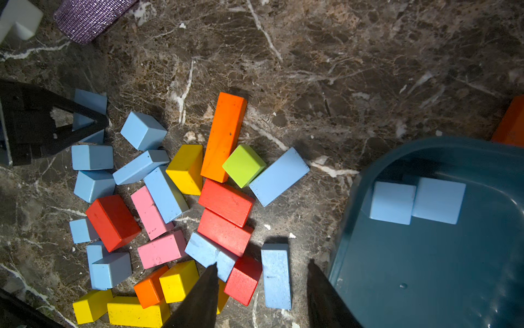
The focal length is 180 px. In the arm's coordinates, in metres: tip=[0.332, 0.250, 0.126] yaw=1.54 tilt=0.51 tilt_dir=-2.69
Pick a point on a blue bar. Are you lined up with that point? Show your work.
Blue bar: pixel (276, 275)
Going straight down, the gripper lands at: (286, 216)
Offset right in the image ≈ -0.008 m
Offset up in the image ≈ -0.056 m
Image right, in the arm's axes = (cos(yaw), sin(yaw)) = (cos(1.54), sin(1.54)) = (0.031, 1.000)
Image up, in the arm's axes = (-sin(yaw), cos(yaw)) = (-1.000, 0.031)
Move = offset right × image right + offset up × image up = -0.008 × (0.031, 1.000) + (-0.056) × (-1.000, 0.031) = (0.056, -0.010) m
New position = tip + move = (0.332, 0.250) + (0.056, -0.010) = (0.388, 0.240) m
Length of the move = √(0.056² + (-0.010)²) = 0.057 m
Lined up (within 0.02 m)? 0.057 ≥ 0.02, so no
